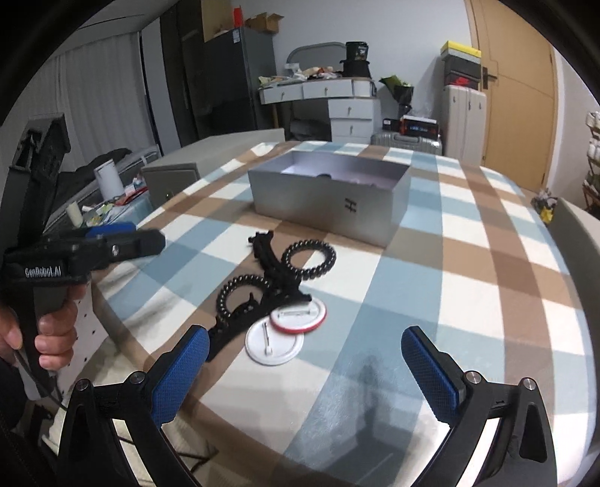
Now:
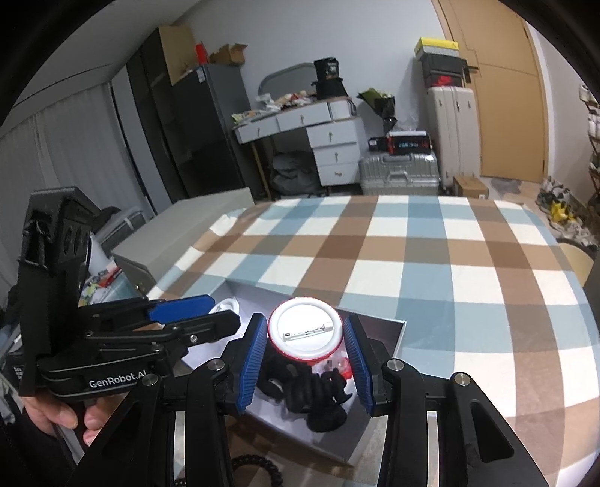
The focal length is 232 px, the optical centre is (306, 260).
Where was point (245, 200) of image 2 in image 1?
[279, 136]
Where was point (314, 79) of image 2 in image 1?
[343, 58]
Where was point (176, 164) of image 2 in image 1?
[194, 116]
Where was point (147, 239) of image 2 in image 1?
[187, 154]
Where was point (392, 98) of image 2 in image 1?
[411, 88]
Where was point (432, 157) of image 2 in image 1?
[438, 144]
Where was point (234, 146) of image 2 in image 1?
[256, 106]
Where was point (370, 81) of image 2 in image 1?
[394, 69]
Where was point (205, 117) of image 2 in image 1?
[233, 75]
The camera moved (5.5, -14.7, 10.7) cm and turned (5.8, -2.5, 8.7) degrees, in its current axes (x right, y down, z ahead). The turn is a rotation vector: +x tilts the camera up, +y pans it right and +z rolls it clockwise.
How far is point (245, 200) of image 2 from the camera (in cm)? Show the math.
In image 1: (279, 136)
Lens distortion: too large to triangulate
Estimated depth ≈ 60.0 cm
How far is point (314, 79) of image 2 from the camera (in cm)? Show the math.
In image 1: (343, 58)
Lens distortion: too large to triangulate
Estimated depth ≈ 145.6 cm
